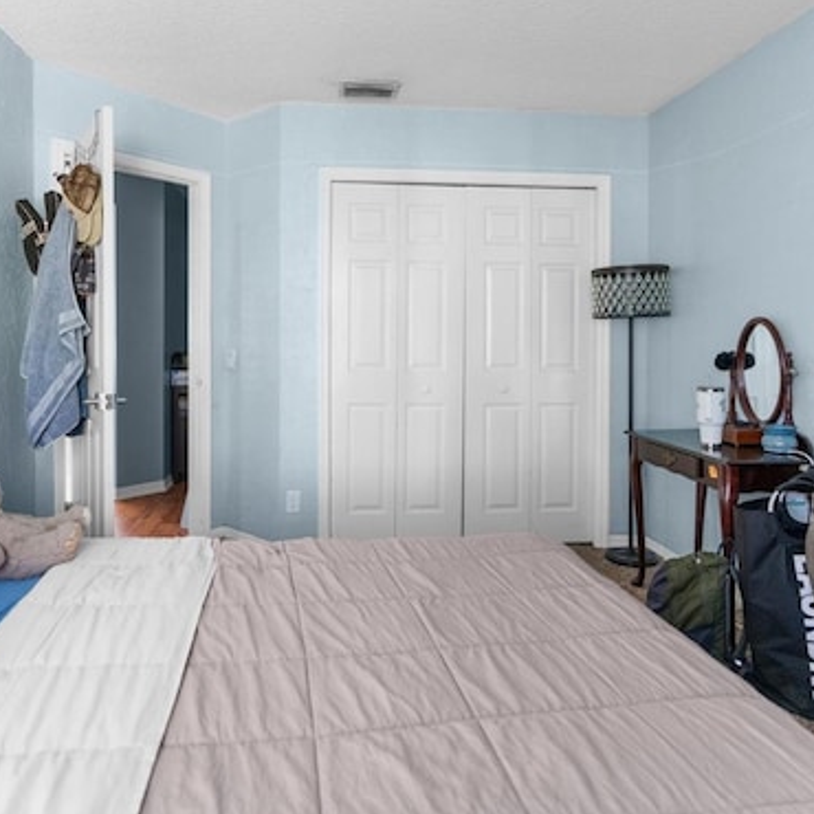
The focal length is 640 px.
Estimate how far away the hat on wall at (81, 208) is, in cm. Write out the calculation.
Endpoints: (76, 164), (93, 246)
Physical span ≈ 32.0 cm
Span in pixels = √((93 − 76)² + (246 − 164)²) = 84 px
Distance = focal length × physical span / span in pixels = 640 × 32.0 / 84 = 243.8 cm
